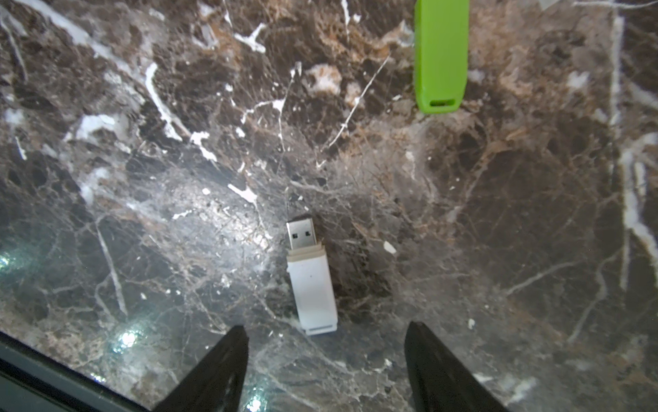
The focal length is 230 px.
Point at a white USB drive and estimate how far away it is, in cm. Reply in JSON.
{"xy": [307, 255], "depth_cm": 10.5}
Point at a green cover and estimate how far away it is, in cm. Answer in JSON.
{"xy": [442, 16], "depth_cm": 8.9}
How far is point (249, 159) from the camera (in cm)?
10.7
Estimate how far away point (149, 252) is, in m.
0.115
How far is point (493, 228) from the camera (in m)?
0.109
